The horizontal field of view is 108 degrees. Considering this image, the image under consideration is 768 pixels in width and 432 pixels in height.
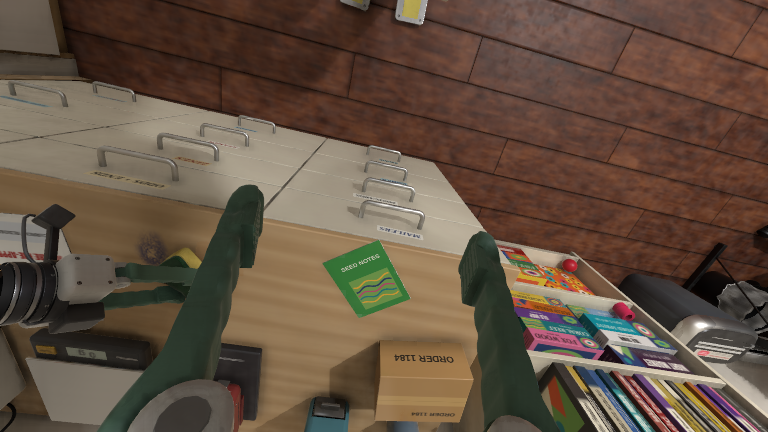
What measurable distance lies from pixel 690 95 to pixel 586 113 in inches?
17.10

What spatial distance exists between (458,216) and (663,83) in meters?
1.229

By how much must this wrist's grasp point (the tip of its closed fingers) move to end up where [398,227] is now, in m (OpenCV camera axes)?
(0.038, 0.013, 0.373)

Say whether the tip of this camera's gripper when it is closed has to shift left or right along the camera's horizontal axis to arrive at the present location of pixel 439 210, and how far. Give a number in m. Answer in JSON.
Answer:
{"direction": "right", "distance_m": 0.146}

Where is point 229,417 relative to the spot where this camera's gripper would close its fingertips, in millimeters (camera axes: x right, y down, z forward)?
(-22, 32, -118)

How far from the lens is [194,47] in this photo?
1.067 meters

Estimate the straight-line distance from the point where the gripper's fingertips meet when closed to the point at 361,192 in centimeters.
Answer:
50.5

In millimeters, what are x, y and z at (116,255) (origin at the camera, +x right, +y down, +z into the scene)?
(-445, 66, 467)

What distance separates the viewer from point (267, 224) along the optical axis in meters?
0.451

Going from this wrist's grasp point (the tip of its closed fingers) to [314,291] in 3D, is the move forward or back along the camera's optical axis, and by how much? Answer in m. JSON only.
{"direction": "forward", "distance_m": 0.335}

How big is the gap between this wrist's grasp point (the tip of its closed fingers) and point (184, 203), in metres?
0.408

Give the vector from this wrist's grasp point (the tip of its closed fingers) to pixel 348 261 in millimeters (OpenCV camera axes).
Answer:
(-51, 69, 307)

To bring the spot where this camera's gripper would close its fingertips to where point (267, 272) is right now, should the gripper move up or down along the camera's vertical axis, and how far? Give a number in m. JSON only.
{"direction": "down", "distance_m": 0.089}

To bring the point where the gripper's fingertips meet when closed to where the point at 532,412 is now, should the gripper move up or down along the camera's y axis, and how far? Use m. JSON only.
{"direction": "down", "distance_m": 0.045}

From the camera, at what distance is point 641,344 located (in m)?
0.948

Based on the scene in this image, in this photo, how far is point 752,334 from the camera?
1248 mm

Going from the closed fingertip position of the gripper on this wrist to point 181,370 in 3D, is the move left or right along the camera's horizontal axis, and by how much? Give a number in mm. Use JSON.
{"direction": "left", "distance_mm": 39}

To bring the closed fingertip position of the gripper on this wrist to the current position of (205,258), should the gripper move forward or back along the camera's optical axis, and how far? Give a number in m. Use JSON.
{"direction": "back", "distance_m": 0.071}

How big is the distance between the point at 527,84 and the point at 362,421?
1.311 meters

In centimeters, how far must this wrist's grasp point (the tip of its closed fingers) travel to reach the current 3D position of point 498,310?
8.8
